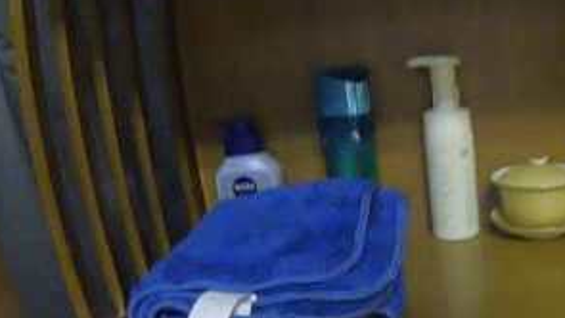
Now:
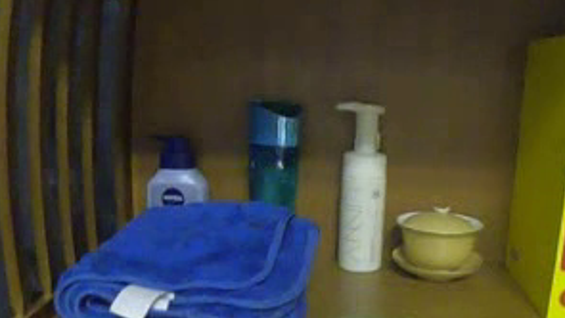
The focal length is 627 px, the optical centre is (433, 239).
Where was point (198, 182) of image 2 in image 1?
[269, 167]
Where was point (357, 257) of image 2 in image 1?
[453, 225]
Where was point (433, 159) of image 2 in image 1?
[520, 109]
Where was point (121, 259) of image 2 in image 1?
[194, 263]
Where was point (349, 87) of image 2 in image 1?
[416, 42]
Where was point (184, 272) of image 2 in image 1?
[264, 269]
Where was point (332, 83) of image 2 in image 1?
[397, 40]
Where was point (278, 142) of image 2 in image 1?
[349, 111]
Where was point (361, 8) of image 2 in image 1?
out of view
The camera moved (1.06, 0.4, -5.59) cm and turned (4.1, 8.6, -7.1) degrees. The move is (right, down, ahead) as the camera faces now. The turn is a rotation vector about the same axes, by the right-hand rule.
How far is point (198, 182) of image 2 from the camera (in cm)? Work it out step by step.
In image 1: (269, 167)
Lens distortion: too large to triangulate
Depth by eye ≈ 59.9 cm
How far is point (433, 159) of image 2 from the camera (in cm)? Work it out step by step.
In image 1: (520, 109)
Lens distortion: too large to triangulate
Depth by eye ≈ 65.8 cm
